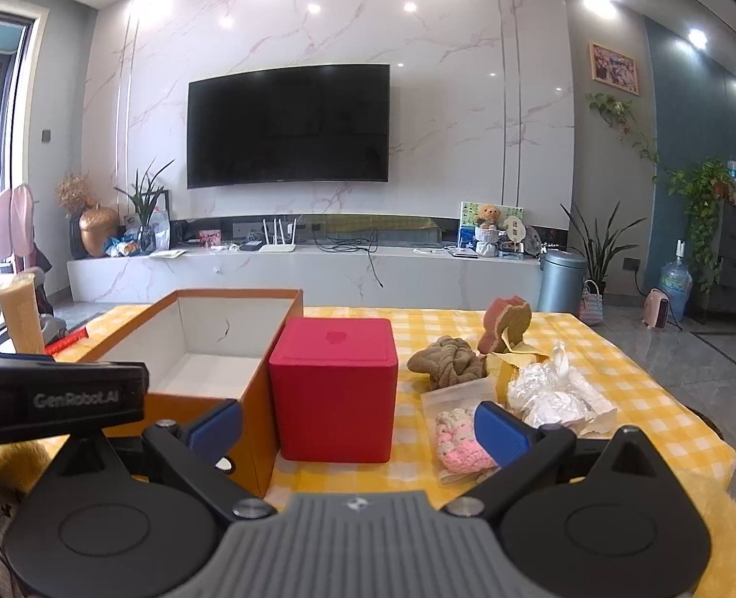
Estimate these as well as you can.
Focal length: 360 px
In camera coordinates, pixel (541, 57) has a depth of 1.62 m.
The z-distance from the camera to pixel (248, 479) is 0.26 m.
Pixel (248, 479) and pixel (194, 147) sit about 2.01 m from each other.
